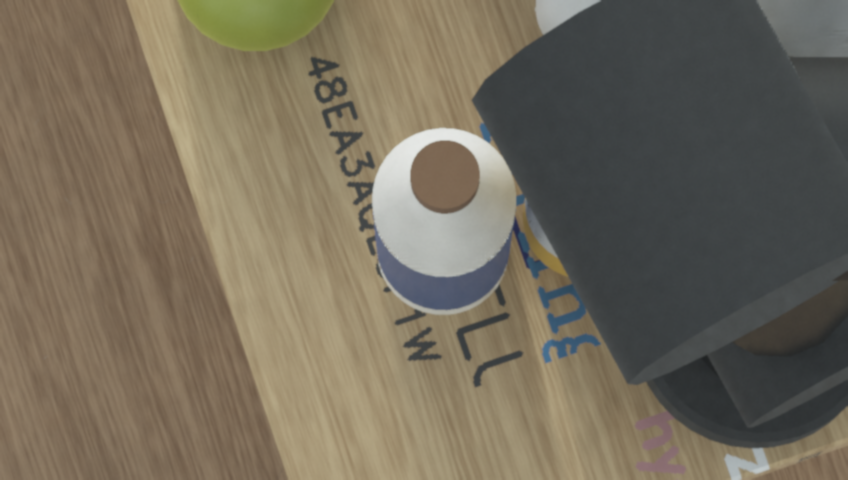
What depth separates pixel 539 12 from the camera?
1.590 m

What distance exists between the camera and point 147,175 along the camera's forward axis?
7.579ft

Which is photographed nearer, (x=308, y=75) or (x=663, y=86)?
(x=663, y=86)

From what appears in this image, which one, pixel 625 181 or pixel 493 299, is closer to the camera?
pixel 625 181

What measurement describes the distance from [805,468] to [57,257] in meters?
0.537

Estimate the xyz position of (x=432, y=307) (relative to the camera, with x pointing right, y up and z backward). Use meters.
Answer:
(0.004, -0.032, -1.581)

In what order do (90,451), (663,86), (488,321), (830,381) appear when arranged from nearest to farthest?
(663,86) < (830,381) < (488,321) < (90,451)

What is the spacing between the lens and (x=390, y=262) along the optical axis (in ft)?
4.981

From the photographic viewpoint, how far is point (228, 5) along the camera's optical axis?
156.0 cm

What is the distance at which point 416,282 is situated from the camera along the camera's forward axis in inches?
59.84

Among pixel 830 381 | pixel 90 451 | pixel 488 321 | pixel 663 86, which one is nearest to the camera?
pixel 663 86

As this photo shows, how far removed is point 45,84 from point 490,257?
2.942 ft

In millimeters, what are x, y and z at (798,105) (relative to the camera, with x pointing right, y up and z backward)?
(107, 39, -950)

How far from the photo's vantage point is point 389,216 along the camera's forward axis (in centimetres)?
146.2

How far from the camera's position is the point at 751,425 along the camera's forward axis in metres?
1.457

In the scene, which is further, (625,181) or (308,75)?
(308,75)

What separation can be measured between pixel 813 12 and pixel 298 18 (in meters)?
0.291

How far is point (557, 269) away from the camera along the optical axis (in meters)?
1.597

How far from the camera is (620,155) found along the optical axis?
3.067 feet

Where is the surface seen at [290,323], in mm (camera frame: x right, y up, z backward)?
(-65, -40, -1601)

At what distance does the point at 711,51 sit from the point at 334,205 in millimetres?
684

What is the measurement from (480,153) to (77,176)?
890 millimetres
